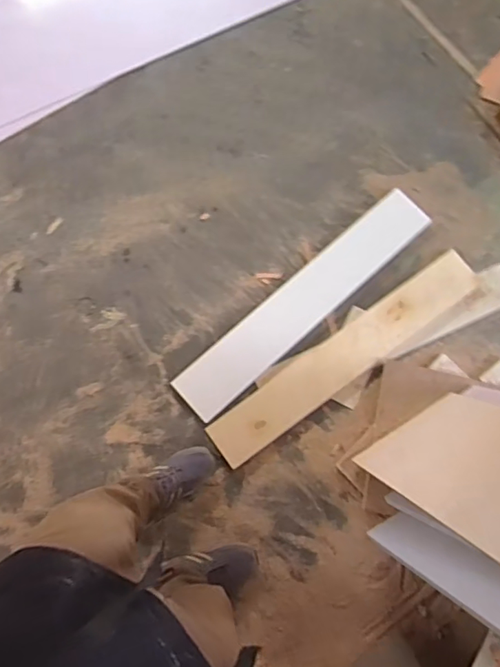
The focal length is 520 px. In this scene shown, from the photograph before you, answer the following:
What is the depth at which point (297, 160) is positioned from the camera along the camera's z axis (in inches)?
63.08

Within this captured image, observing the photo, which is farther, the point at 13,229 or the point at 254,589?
the point at 13,229

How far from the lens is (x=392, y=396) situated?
142.1 cm

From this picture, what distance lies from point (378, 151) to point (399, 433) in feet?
2.85

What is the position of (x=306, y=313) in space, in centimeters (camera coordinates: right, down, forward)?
(16.1, -5.8, 147.9)

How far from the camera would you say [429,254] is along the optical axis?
1.52 m

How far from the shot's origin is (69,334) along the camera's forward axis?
4.728ft

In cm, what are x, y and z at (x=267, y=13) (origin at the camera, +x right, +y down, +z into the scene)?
(5.8, -105.0, 171.2)

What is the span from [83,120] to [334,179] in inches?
31.39

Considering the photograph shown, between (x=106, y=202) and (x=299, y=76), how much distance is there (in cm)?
69.9

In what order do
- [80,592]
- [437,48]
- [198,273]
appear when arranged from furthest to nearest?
[437,48] → [198,273] → [80,592]

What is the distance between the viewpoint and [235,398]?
1.42m

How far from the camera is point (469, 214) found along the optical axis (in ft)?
5.07

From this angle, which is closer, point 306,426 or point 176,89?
point 306,426

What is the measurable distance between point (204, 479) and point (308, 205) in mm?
847

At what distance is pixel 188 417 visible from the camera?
1.40 metres

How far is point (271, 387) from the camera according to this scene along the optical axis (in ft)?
4.71

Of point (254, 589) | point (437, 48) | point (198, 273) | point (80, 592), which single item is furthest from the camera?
point (437, 48)

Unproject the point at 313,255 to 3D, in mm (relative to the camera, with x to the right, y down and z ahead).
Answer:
(185, -229, 1529)

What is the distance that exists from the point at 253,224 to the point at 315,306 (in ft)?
1.01

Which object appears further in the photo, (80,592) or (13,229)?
(13,229)

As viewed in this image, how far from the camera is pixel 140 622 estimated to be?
1.663 ft

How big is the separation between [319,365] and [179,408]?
40.1 cm
